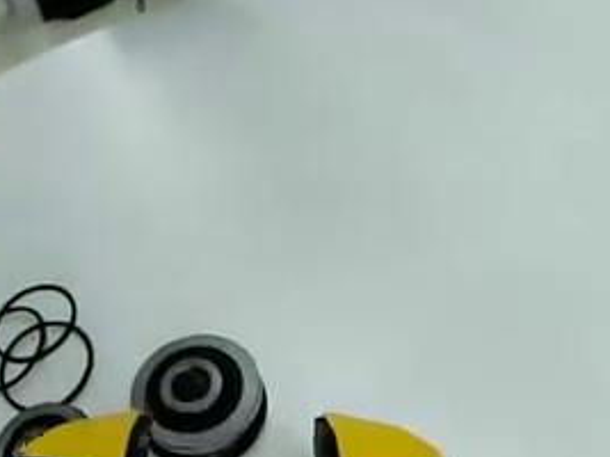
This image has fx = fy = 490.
Work out how far the surface at [549, 231] is from the camera's viewpoint.
Answer: About 0.195 m.
The surface at [444, 186] and the surface at [273, 337]: which of them is farther from the lens?
Answer: The surface at [444, 186].
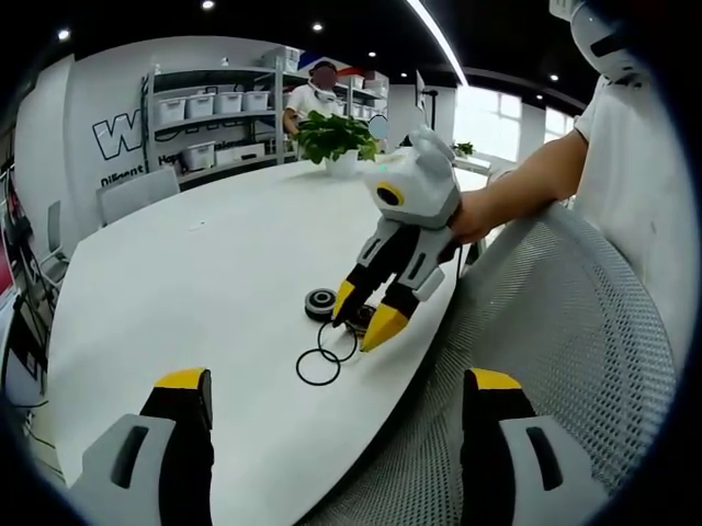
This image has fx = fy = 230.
Work out how far the surface at [531, 296] is from the camera's viewpoint.
Answer: About 0.183 m.
The surface at [381, 112] and the surface at [236, 385]: which of them is farther from the lens?
Answer: The surface at [381, 112].
